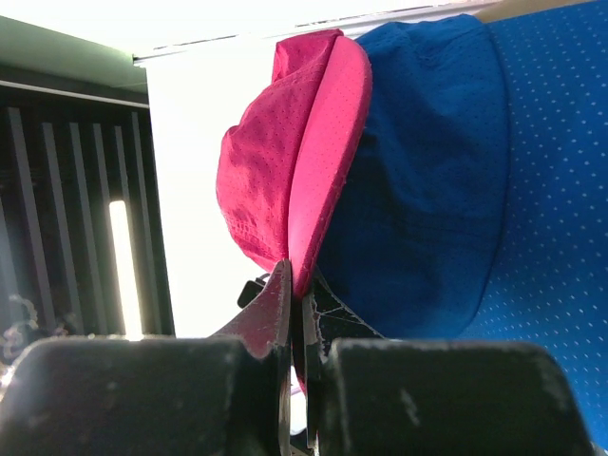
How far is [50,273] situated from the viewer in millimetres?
2384

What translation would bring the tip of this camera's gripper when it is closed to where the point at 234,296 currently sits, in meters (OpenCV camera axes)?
(-0.196, 0.175, 0.902)

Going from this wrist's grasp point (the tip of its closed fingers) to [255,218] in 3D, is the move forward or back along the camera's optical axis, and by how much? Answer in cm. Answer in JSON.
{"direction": "forward", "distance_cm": 3.0}

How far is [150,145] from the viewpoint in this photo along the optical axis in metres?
2.989

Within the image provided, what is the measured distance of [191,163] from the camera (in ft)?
3.373

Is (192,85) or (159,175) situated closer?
(192,85)

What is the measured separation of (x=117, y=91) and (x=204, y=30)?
2169mm

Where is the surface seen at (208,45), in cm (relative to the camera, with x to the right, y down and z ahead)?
(-23.6, -45.7, 91.4)

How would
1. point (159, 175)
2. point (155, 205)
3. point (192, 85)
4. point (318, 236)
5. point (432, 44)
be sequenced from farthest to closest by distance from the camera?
point (155, 205) → point (159, 175) → point (192, 85) → point (432, 44) → point (318, 236)

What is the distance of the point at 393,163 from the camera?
0.565 ft

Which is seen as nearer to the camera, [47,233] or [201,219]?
[201,219]

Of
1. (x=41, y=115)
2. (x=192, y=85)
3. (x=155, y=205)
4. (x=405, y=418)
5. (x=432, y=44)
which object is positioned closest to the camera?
(x=405, y=418)

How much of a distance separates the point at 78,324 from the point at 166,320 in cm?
78.4

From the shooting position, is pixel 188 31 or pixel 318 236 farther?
pixel 188 31

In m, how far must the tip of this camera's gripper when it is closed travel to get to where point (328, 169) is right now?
0.046

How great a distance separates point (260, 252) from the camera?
0.179 m

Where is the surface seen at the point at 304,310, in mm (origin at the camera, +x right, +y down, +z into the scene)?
(0, 21, 95)

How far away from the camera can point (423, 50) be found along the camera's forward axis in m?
0.190

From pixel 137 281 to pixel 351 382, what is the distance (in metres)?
3.140

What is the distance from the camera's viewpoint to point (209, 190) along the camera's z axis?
1.019 m

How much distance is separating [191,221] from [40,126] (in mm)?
1918

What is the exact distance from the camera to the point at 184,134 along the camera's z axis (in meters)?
1.020

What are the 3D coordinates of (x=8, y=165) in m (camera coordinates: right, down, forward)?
(-1.797, -0.385, 2.229)

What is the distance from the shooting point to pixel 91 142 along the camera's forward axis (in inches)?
100.64

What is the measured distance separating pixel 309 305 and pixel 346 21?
827 mm

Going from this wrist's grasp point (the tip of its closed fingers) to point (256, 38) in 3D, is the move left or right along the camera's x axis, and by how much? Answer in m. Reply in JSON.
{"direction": "left", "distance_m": 0.108}

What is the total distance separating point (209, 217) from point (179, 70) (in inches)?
15.81
